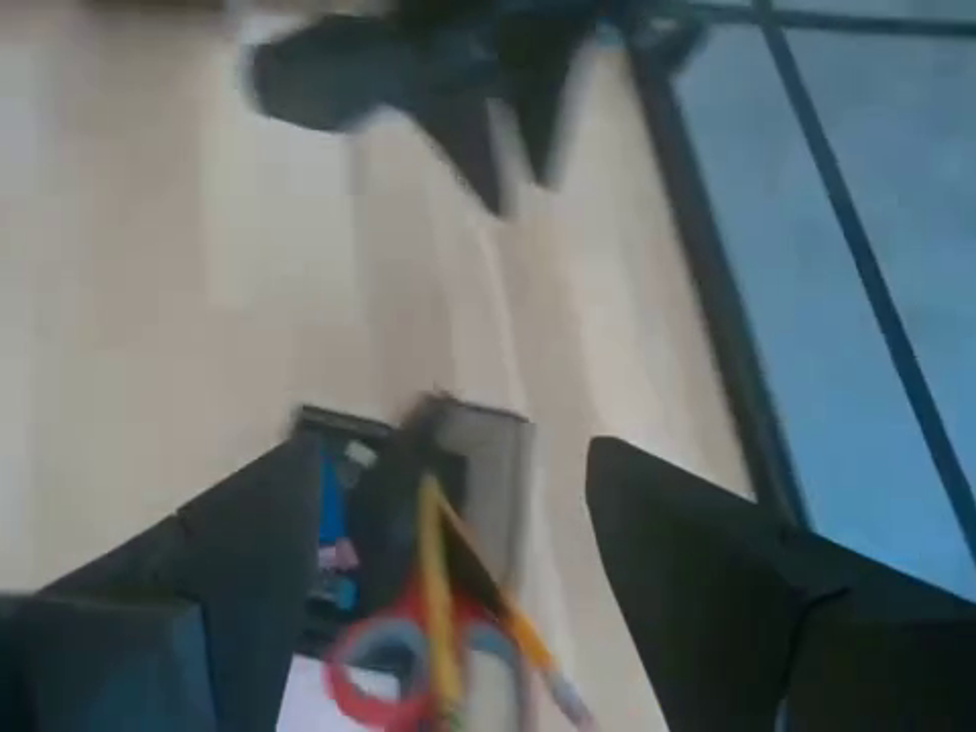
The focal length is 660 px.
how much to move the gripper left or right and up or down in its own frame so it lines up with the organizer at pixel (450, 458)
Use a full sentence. To line the gripper up with the organizer at pixel (450, 458) in its own frame, it should move 1.3 cm to the right and 8.9 cm down.
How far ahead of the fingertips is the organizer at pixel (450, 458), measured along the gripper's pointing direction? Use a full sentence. The organizer at pixel (450, 458) lies ahead of the gripper tips, along the gripper axis, by 16.7 cm.
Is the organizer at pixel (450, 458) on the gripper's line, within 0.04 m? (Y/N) N
